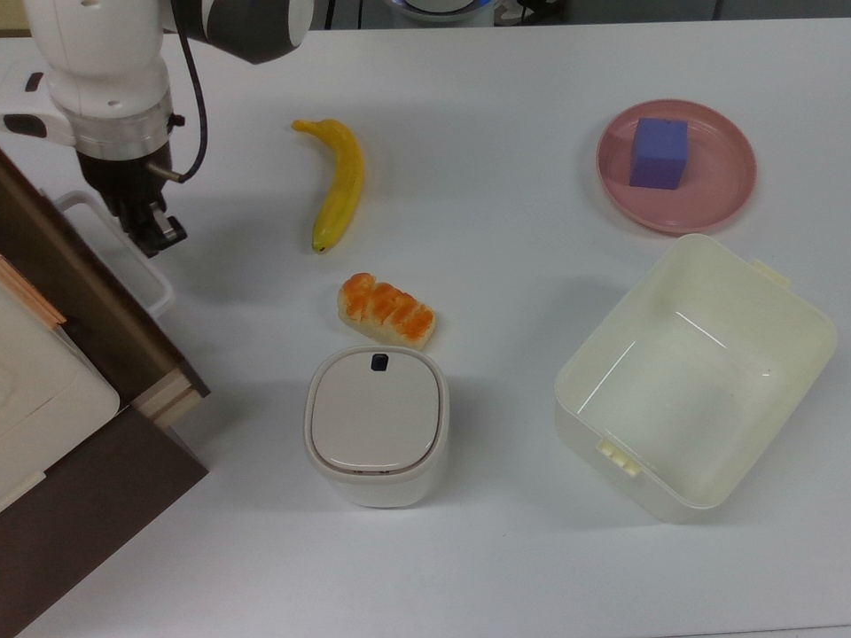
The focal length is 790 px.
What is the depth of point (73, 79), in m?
0.564
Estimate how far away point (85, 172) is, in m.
0.666
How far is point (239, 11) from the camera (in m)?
0.590
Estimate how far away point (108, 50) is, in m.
0.544
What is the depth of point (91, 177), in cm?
66.5
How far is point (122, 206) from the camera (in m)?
0.709
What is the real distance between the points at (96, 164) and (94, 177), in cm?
2.0
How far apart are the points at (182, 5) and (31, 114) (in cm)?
14.3
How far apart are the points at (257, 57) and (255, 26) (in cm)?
3.7
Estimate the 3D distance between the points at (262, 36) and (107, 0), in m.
0.116
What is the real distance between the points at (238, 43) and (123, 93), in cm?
9.3
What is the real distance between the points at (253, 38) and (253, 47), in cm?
1.2
